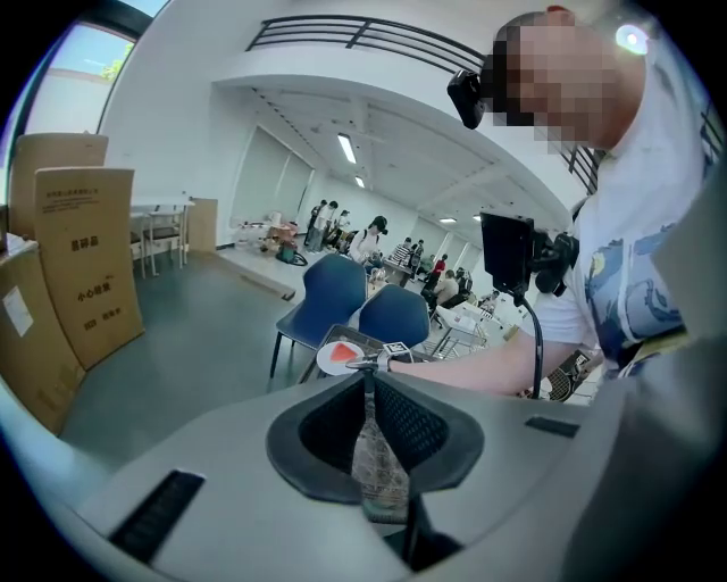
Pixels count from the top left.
Question: Need depth of the plate near [332, 366] from the camera. Report lengths in m. A rough figure will do. Reply in plain English.
Answer: Maybe 0.5 metres.

Question: Measure how much further back the spot at [253, 211] is relative to the spot at [385, 130]. Report lengths in m. A rough figure will do. Reply in plain English.
Answer: About 1.3 metres further away.

Question: Which is nearer to the camera, would you say: the spot at [370, 197] or the spot at [308, 283]? Reply in plain English.
Answer: The spot at [308, 283] sits closer.

Question: Please tell me whether the spot at [274, 335] or the spot at [269, 151] is farther from the camera. Reply in plain English.
Answer: The spot at [269, 151], by depth.

Question: Could you estimate how far the spot at [266, 151] is from the camera in m? A rough figure will do. Reply in plain English.
Answer: About 2.8 metres.

Question: The spot at [370, 197] from the plate near [332, 366], distance in m? A rough figure will do. Reply in plain English.
Answer: I'd say 5.5 metres.

